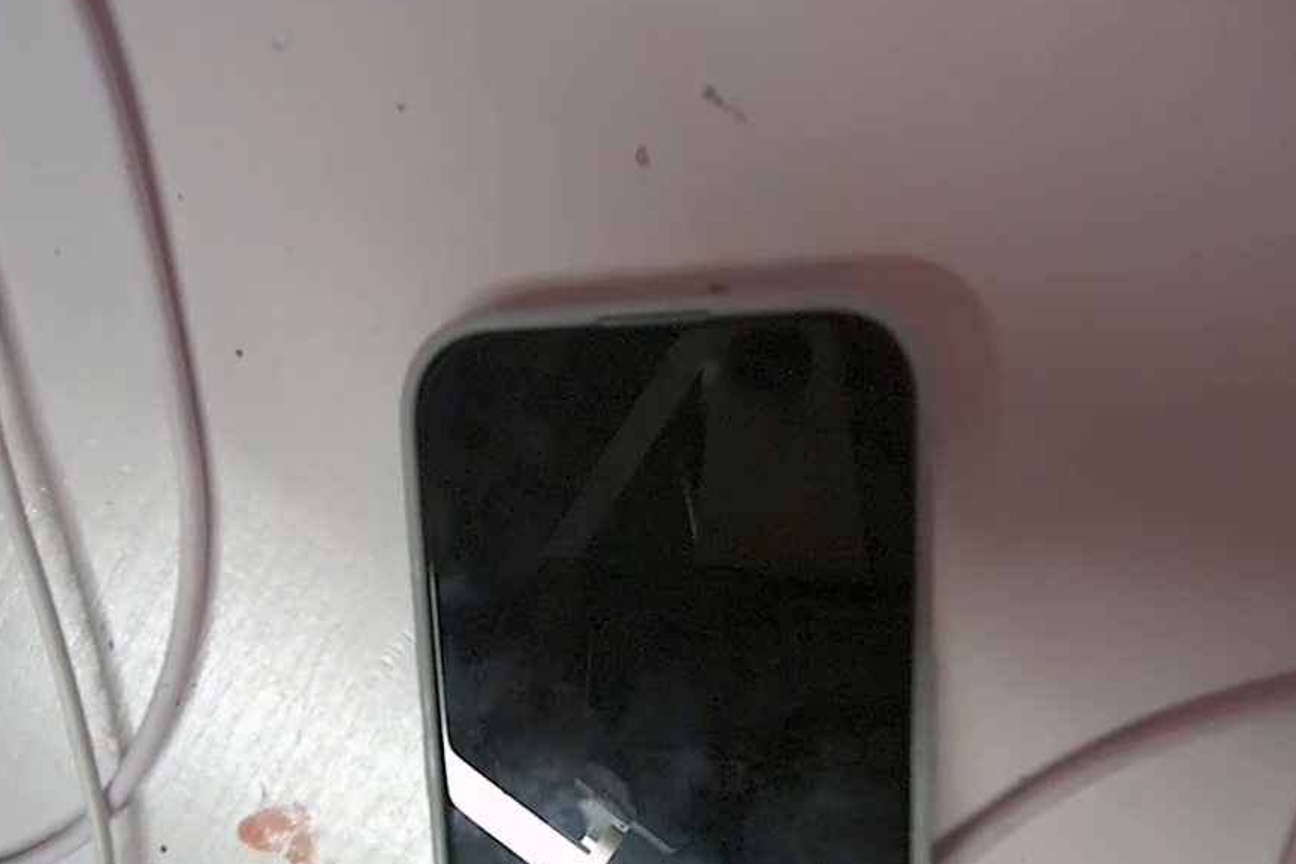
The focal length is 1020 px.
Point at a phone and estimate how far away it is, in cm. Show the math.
Position in the image: (665, 473)
Opposite edges: (435, 826), (921, 811)
Size in pixels = √((921 - 435)² + (826 - 811)²) = 486 px
Real size ≈ 7.2 cm
Depth = focal length × real size / size in pixels = 1020 × 7.2 / 486 = 15.1 cm
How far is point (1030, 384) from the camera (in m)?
0.146
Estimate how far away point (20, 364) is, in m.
0.158
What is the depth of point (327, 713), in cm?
16.5
